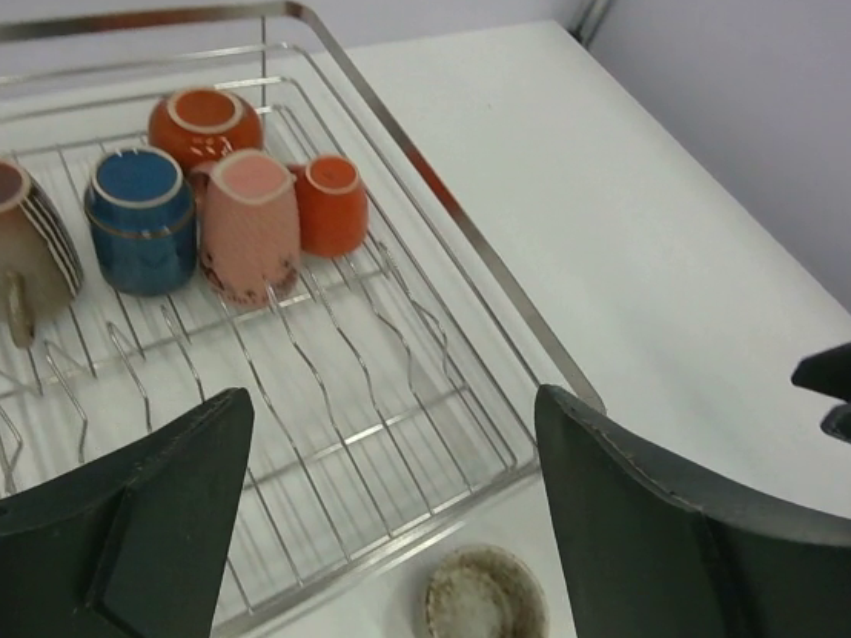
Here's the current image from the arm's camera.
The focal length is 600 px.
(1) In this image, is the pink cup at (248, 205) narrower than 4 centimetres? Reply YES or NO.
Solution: NO
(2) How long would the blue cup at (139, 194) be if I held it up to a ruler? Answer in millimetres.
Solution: About 91 millimetres.
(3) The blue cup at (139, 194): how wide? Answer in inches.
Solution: Looks like 2.4 inches.
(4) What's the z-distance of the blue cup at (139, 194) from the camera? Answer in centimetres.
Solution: The depth is 34.2 centimetres.
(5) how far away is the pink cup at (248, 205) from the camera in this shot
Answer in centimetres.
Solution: Approximately 34.6 centimetres.
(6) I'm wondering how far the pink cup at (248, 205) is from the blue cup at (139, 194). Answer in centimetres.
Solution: Roughly 6.2 centimetres in a straight line.
